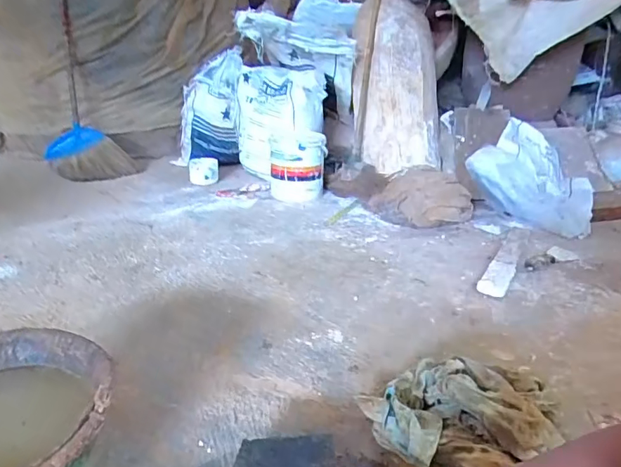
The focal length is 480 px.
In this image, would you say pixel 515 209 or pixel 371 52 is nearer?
pixel 515 209

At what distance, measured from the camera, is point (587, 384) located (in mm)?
769

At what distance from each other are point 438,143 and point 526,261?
53.0 centimetres

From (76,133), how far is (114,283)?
972mm

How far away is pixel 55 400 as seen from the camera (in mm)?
553

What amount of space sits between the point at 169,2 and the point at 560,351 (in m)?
1.730

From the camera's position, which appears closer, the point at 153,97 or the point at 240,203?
the point at 240,203

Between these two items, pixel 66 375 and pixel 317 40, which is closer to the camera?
pixel 66 375

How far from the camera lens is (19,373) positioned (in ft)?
1.926

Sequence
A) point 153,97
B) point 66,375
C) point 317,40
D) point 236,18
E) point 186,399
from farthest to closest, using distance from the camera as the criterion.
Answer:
point 153,97 > point 236,18 > point 317,40 > point 186,399 > point 66,375

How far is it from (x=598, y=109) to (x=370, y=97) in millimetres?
831

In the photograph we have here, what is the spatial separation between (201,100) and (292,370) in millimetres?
1238

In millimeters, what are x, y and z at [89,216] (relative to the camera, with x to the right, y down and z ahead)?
(-634, -49, 1388)

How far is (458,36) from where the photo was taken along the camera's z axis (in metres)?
1.614

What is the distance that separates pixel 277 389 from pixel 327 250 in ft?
1.569

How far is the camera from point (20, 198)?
1.483 metres

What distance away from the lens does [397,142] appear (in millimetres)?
1492

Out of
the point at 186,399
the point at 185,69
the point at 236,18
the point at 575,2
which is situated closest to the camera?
the point at 186,399

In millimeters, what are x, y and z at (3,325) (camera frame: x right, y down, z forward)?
(-547, 163, 862)

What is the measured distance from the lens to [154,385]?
2.414ft

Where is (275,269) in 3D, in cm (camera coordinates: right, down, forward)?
(-8.0, 8.0, 109.0)

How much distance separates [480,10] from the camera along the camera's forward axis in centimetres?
152.0

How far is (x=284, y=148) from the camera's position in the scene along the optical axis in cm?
146.3
